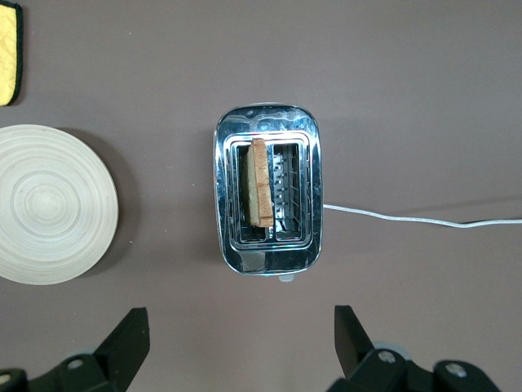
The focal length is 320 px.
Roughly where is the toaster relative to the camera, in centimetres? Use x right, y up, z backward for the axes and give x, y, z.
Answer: 0.8, -9.2, -46.2
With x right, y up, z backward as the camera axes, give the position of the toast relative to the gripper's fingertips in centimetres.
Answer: 0.7, 7.9, -23.9
